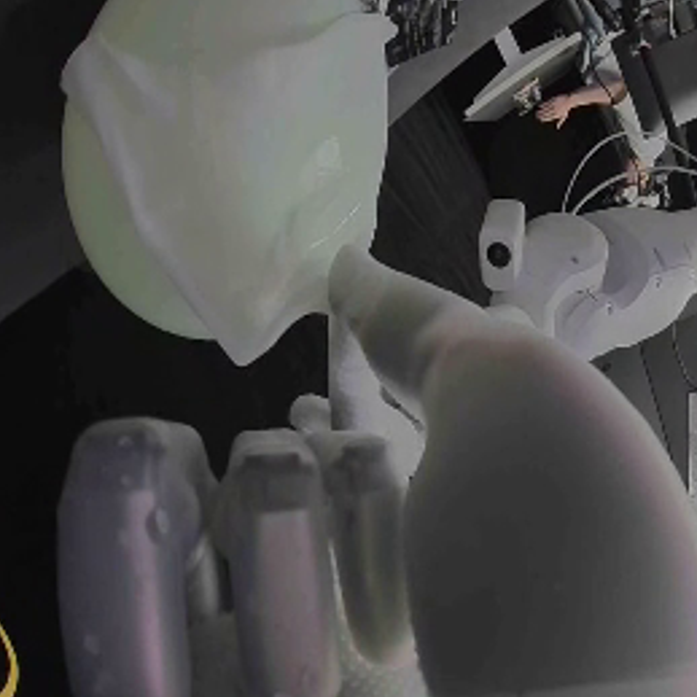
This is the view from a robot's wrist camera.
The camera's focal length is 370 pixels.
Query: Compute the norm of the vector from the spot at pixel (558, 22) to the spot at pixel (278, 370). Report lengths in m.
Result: 1.602
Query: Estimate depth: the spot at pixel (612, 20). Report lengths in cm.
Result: 51.1
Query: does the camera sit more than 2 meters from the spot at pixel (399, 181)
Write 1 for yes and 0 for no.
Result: 0
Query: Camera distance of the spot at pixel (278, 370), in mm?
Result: 796
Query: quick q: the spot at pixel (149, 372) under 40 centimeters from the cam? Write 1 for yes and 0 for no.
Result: 0
